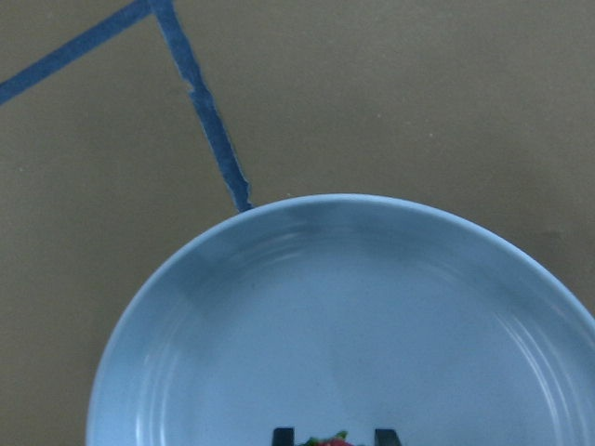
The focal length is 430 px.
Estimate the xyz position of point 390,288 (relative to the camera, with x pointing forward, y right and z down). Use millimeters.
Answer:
(167, 35, 26)

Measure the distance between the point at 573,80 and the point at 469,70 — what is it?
3.7cm

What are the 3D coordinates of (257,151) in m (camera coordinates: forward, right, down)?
(0.185, -0.017, -0.030)

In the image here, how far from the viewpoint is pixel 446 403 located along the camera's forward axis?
163 mm

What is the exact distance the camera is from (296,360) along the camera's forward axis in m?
0.175

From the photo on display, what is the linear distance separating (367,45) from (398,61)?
0.047 feet

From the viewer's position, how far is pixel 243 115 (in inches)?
7.32

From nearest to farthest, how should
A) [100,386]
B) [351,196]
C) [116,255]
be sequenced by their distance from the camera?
[351,196] → [100,386] → [116,255]

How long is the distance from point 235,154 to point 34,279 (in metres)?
0.117

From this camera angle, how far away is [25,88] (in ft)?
0.686

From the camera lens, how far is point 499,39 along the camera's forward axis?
16.5 centimetres

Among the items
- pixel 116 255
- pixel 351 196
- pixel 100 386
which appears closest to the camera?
pixel 351 196

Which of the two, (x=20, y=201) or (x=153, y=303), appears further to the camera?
(x=20, y=201)

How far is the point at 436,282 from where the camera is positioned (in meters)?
0.163

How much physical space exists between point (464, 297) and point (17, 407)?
215 millimetres

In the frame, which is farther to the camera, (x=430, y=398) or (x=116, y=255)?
(x=116, y=255)

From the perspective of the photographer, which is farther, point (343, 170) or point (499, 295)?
point (343, 170)

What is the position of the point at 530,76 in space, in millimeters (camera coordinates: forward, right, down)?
(162, 88, -55)

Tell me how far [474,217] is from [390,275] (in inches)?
1.55

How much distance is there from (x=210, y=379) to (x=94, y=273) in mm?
75

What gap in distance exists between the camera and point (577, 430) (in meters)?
0.150

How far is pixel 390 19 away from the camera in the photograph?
0.173 meters

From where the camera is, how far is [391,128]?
0.173 metres
